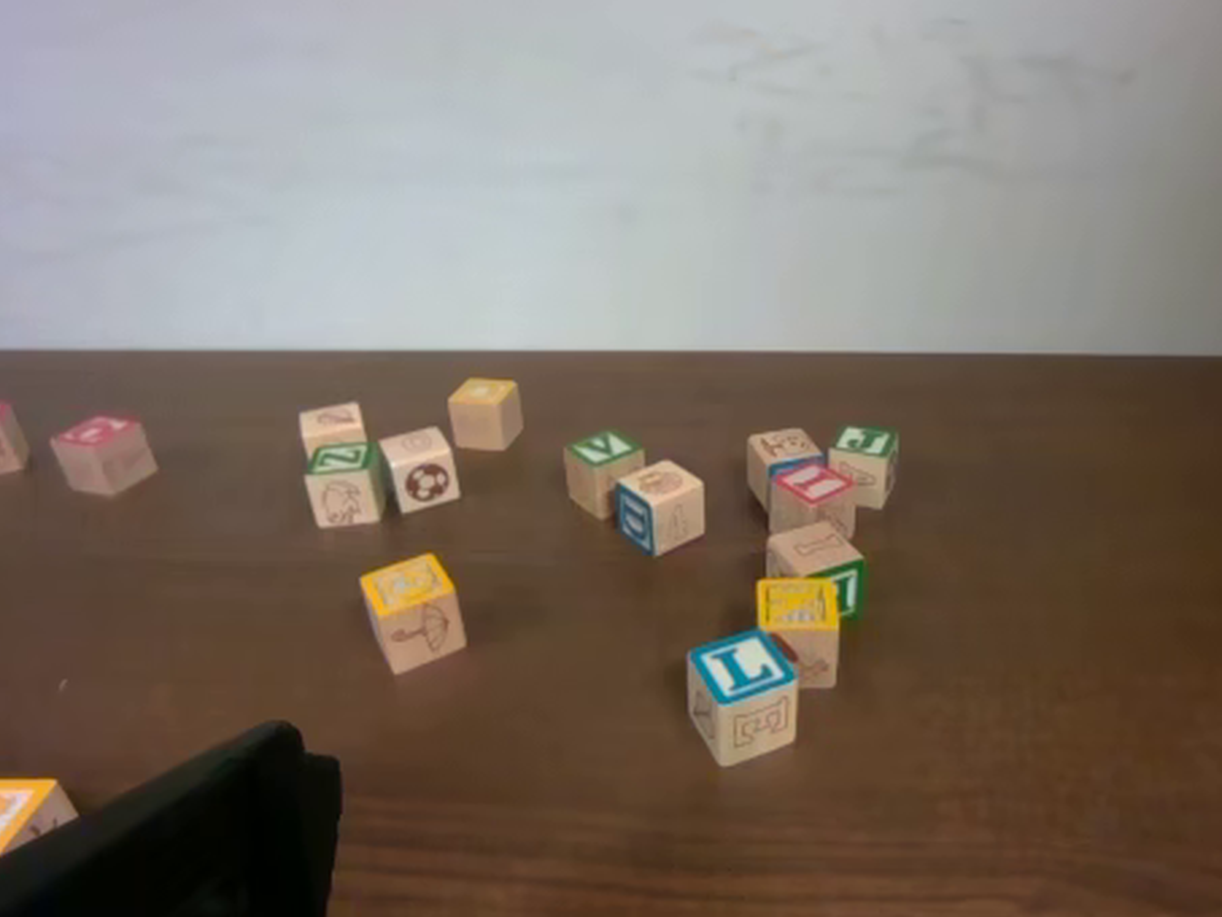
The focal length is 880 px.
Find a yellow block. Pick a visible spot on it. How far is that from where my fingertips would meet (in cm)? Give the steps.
Where the fingertips would meet: at (740, 777), depth ≈ 9.5 cm
Yellow block: at (411, 581), depth ≈ 34.7 cm
Ahead = object depth - fingertip depth = 34.7 - 9.5 = 25.2 cm
Right of the fingertips ≈ -13.1 cm
Down from the fingertips ≈ 1.5 cm
Distance = √(ahead² + right² + down²) = √(25.2² + (-13.1)² + 1.5²) = 28.4 cm
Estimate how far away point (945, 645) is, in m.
0.355
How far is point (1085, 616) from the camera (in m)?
0.370
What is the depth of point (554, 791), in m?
0.293
